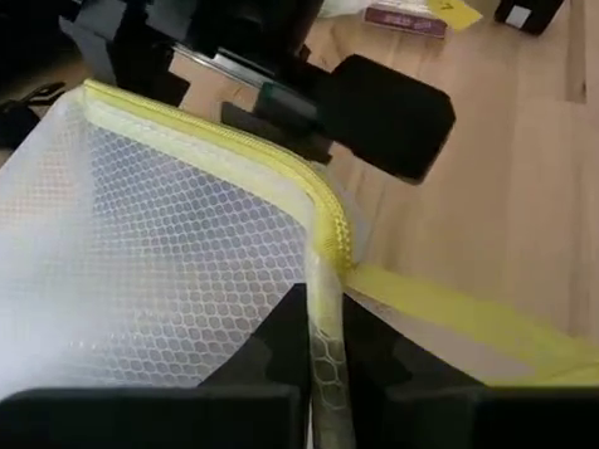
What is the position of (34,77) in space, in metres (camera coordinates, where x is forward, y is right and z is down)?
(0.274, -0.186, -0.103)

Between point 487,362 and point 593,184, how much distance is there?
0.137 metres

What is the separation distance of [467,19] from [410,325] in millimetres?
249

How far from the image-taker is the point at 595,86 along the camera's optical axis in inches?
11.60

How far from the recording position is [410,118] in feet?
0.390

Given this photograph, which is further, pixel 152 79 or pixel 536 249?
pixel 536 249

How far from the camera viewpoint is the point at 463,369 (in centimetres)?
19.8

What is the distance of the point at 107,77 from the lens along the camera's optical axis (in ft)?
0.527

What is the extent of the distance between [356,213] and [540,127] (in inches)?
5.59

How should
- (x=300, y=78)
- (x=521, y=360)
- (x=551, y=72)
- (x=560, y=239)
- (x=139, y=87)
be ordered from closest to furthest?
(x=300, y=78) < (x=139, y=87) < (x=521, y=360) < (x=560, y=239) < (x=551, y=72)

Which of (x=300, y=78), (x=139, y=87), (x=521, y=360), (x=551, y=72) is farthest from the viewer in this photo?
(x=551, y=72)

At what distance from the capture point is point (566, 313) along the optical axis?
0.707ft

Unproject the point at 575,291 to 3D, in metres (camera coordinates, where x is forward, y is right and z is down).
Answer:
(0.221, 0.145, 0.035)

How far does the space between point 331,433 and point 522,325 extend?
6.80 inches

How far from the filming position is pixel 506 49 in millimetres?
310

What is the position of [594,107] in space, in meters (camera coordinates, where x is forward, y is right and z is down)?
(0.285, 0.198, -0.079)

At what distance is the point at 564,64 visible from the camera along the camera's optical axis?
30.4cm

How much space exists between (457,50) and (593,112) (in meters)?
0.099

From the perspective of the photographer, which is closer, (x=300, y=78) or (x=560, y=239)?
(x=300, y=78)

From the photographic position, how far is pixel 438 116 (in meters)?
0.117

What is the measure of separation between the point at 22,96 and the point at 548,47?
1.243 ft

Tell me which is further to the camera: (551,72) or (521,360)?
(551,72)

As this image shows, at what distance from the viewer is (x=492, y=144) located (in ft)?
0.875
